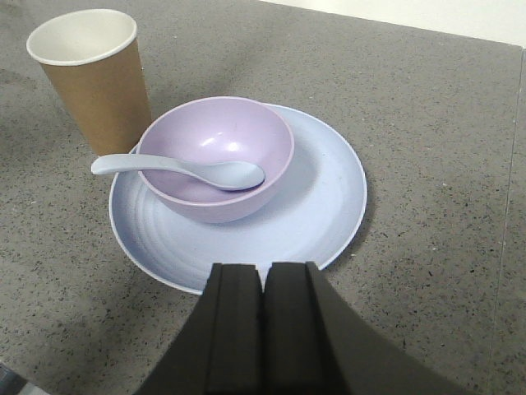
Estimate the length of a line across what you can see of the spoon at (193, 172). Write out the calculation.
Actual span ≈ 14.9 cm
Endpoints: (91, 165), (264, 178)
Span in pixels = √((264 − 91)² + (178 − 165)²) = 173 px
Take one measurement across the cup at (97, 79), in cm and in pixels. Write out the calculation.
Actual span ≈ 7.8 cm
Endpoints: (63, 102), (138, 52)
Span in pixels = √((138 − 63)² + (102 − 52)²) = 90 px
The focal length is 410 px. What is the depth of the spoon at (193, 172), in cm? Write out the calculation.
Depth = focal length × actual span ÷ span in pixels = 410 × 14.9 ÷ 173 = 35.3 cm
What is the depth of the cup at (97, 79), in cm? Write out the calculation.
Depth = focal length × actual span ÷ span in pixels = 410 × 7.8 ÷ 90 = 35.5 cm
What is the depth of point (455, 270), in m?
0.327
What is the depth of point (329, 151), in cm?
39.6
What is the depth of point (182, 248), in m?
0.339
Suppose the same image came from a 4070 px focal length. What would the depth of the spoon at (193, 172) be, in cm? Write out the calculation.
Depth = focal length × actual span ÷ span in pixels = 4070 × 14.9 ÷ 173 = 350.5 cm
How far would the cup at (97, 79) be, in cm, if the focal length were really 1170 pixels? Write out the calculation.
Depth = focal length × actual span ÷ span in pixels = 1170 × 7.8 ÷ 90 = 101.4 cm
